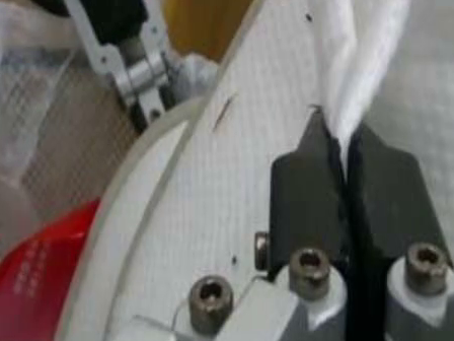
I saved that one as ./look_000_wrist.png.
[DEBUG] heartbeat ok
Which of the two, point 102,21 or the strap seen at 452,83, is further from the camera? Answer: Point 102,21
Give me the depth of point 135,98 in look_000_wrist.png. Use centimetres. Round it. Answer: 26cm
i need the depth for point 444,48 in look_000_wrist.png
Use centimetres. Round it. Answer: 13cm
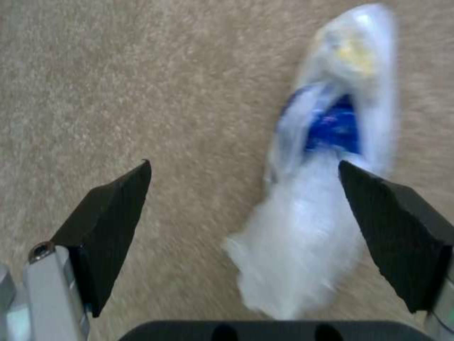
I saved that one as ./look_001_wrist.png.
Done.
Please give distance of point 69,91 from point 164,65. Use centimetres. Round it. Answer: 11cm
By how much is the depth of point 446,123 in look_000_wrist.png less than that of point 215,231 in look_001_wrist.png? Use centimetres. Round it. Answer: 6cm
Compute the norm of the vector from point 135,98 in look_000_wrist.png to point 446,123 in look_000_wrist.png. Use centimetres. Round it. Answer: 17cm
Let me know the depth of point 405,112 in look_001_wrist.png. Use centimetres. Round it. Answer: 18cm
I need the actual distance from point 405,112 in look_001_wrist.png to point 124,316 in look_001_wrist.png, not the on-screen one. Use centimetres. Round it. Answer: 26cm
